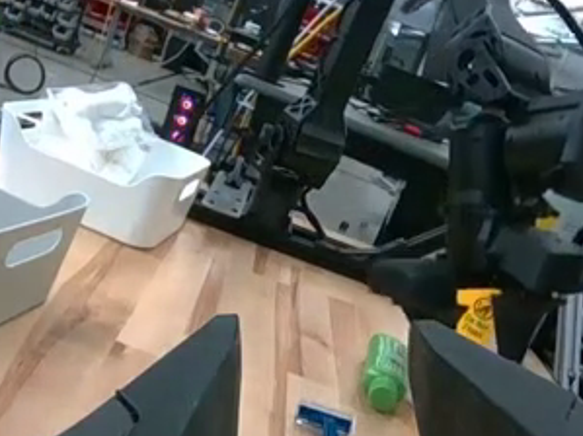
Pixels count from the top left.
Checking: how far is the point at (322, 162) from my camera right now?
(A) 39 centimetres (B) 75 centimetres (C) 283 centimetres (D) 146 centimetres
(B)

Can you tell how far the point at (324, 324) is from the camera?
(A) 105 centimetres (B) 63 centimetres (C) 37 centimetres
(B)

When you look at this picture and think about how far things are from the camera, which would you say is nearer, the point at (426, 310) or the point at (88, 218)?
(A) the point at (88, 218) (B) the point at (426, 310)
(B)

